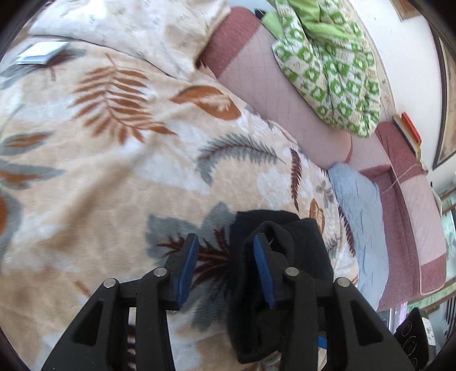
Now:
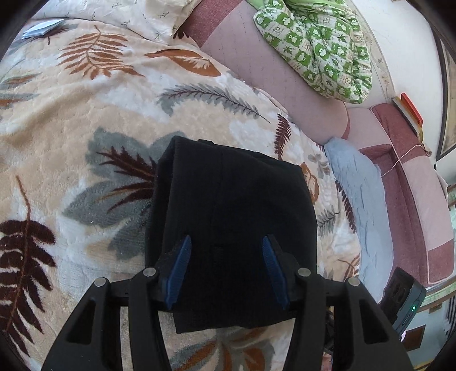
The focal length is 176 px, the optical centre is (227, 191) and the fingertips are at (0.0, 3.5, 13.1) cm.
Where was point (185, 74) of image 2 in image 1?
[212, 122]
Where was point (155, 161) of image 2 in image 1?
[208, 241]
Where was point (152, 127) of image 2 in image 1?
[198, 204]
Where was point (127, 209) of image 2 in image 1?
[197, 292]
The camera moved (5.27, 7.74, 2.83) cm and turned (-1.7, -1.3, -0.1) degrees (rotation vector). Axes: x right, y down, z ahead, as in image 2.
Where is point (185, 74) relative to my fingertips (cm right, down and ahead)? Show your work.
Same point in image 1: (212, 122)
Lens distortion: too large to triangulate
Estimated depth ≈ 24.1 cm
Right of the camera ≈ -7.0 cm
Down from the camera ≈ -19.8 cm
Offset = (right, down, depth) - fingertips = (-7.0, -19.8, 24.1) - (0.0, 3.5, 13.1) = (-7.0, -23.3, 11.0) cm
Would the fingertips close on that exact spot? no
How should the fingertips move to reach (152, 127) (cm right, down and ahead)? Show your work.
Same point in image 1: (198, 204)
Lens distortion: too large to triangulate
Estimated depth ≈ 16.7 cm
Right of the camera ≈ -8.0 cm
Down from the camera ≈ -6.9 cm
Offset = (right, down, depth) - fingertips = (-8.0, -6.9, 16.7) - (0.0, 3.5, 13.1) = (-8.0, -10.4, 3.6) cm
Would the fingertips close on that exact spot? no
